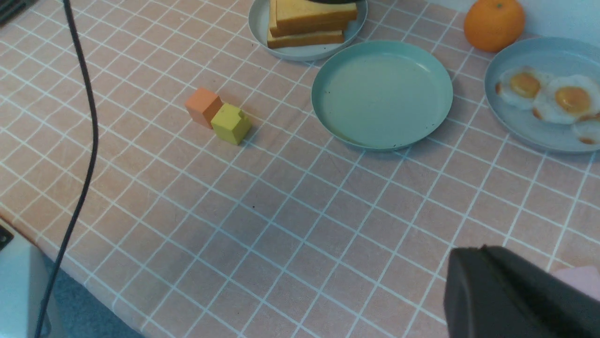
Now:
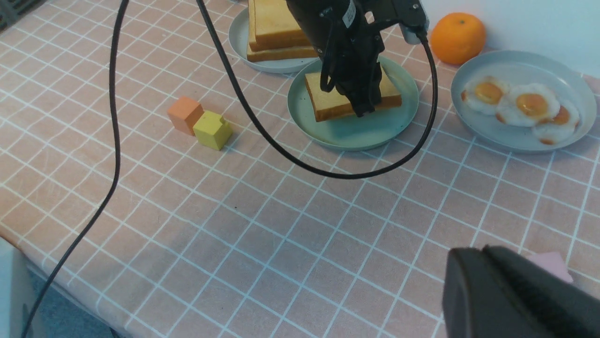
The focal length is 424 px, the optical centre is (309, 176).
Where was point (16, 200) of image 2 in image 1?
[34, 194]
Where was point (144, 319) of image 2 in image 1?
[159, 322]
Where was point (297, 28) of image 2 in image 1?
[320, 12]
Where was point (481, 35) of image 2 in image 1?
[520, 20]
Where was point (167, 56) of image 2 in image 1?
[185, 42]
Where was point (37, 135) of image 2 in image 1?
[55, 126]
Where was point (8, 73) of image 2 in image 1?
[26, 60]
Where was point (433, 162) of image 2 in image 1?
[462, 161]
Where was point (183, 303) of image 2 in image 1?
[199, 307]
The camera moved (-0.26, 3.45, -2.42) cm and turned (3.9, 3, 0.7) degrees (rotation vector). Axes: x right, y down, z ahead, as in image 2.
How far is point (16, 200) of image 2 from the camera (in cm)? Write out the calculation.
Same point in image 1: (34, 194)
Lens distortion: small
With the camera's turn undone = (34, 194) rotated by (-3.9, -3, -0.7) degrees = (0, 228)
Parallax in y = 228 − 200 = 28 px
Pixels from centre = 228 − 176 = 52 px
Depth = (focal length × move down − pixels from centre × move ahead) ÷ parallax = (424 × 3.45 − 52 × (-2.42)) ÷ 28 = (1462.8 − (-125.84)) ÷ 28 = 1588.64 ÷ 28 = 56.7 cm
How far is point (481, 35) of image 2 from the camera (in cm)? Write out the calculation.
Same point in image 1: (520, 20)
Lens distortion: small
With the camera's turn undone = (520, 20) rotated by (-3.9, -3, -0.7) degrees = (487, 53)
Parallax in y = 53 − 35 = 18 px
Pixels from centre = 53 − 176 = -123 px
Depth = (focal length × move down − pixels from centre × move ahead) ÷ parallax = (424 × 3.45 − (-123) × (-2.42)) ÷ 18 = (1462.8 − 297.66) ÷ 18 = 1165.14 ÷ 18 = 64.7 cm
